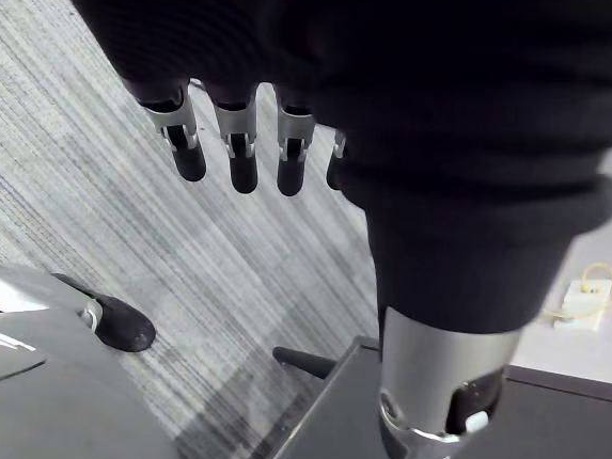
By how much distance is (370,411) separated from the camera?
333 mm

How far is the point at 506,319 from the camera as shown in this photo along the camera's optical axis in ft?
0.201

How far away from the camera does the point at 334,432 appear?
342 mm

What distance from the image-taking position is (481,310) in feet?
0.194

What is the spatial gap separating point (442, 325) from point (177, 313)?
22.56 inches

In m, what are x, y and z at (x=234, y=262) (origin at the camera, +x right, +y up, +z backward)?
(-0.140, -0.063, -0.620)

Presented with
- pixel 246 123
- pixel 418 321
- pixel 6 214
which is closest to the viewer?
pixel 418 321

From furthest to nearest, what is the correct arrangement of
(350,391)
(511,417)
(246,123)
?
(350,391) → (511,417) → (246,123)

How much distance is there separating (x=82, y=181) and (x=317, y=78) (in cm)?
57.6

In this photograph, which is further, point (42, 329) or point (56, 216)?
point (56, 216)

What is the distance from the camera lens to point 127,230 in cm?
53.1

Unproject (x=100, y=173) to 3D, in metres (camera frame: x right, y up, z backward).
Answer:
(-0.333, 0.091, -0.520)

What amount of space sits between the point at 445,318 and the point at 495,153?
0.032m

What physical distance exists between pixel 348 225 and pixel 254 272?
26.1cm

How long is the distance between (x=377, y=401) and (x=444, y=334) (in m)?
0.321

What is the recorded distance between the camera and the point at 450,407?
0.241 feet

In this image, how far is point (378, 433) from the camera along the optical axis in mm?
306

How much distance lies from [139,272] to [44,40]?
387 millimetres

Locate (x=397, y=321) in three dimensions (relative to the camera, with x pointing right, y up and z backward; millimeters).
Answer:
(20, -20, -69)

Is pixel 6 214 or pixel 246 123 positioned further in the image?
pixel 6 214

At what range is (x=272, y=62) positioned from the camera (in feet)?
0.204

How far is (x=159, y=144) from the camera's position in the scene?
565 millimetres

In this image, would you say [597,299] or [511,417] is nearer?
[511,417]
